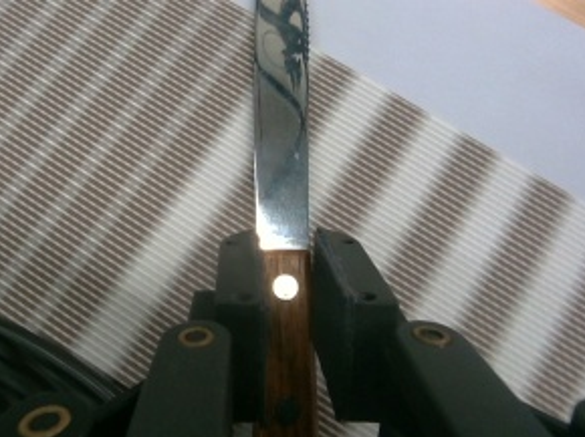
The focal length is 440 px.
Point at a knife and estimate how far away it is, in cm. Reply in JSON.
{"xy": [285, 427], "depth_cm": 8.5}
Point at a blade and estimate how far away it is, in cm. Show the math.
Pixel: (277, 216)
Endpoints: (255, 124), (305, 124)
Size in pixels = 305 − 255 = 50 px
Actual size ≈ 1.1 cm
Depth = focal length × actual size / size in pixels = 440 × 1.1 / 50 = 9.7 cm
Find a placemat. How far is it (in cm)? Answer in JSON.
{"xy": [37, 166], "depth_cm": 11.7}
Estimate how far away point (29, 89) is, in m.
0.12
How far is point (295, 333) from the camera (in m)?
0.09
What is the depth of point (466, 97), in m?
0.12
